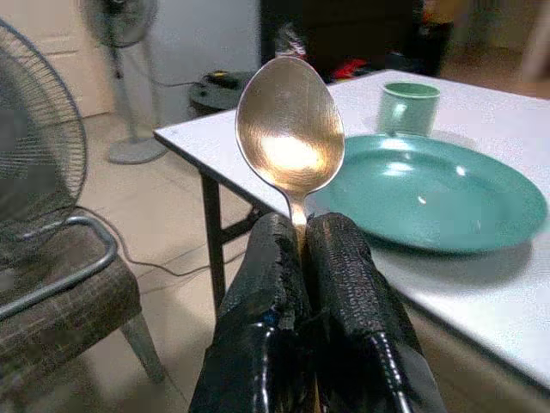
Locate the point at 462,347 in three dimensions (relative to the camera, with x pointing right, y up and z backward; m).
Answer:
(0.127, -0.096, -0.234)

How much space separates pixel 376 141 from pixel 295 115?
328mm

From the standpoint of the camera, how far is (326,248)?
0.258ft

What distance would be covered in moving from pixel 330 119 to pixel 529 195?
299mm

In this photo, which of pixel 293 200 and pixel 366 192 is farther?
pixel 366 192

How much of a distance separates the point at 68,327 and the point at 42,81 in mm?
410

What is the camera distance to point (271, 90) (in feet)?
0.435

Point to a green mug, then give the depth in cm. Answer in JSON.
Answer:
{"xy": [407, 106], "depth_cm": 44.7}

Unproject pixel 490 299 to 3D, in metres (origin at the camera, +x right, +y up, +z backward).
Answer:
(0.163, -0.072, -0.261)

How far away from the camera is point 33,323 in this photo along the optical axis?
0.580 meters

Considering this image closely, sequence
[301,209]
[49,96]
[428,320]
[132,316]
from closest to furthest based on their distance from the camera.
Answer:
1. [301,209]
2. [428,320]
3. [49,96]
4. [132,316]

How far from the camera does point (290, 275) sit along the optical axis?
6.6cm

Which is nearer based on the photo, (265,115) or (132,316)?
(265,115)

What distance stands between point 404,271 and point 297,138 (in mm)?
194

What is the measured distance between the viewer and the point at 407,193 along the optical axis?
1.241ft

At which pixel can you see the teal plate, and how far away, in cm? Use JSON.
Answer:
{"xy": [438, 194], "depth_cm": 37.3}

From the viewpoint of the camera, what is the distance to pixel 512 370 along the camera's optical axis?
0.218m

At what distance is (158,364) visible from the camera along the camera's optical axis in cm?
82.7

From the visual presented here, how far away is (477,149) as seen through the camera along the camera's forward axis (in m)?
0.488
